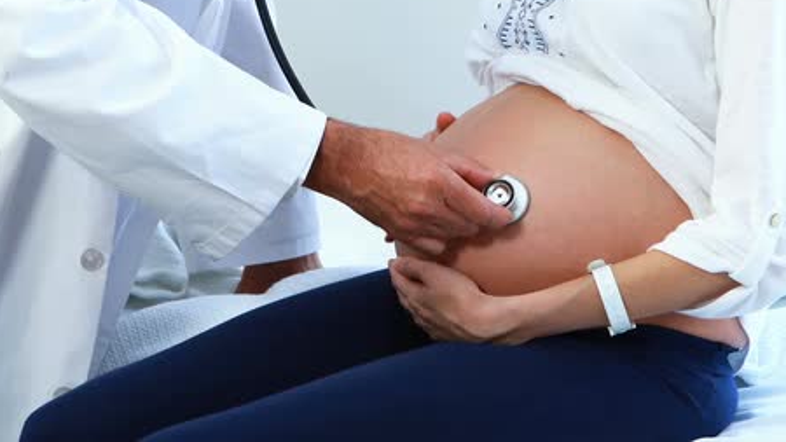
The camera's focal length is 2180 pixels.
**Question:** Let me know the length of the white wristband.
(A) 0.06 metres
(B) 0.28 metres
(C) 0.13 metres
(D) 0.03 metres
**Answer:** (A)

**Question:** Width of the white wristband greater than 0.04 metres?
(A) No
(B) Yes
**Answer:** (A)

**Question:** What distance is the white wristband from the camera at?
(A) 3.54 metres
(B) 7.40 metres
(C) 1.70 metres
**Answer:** (C)

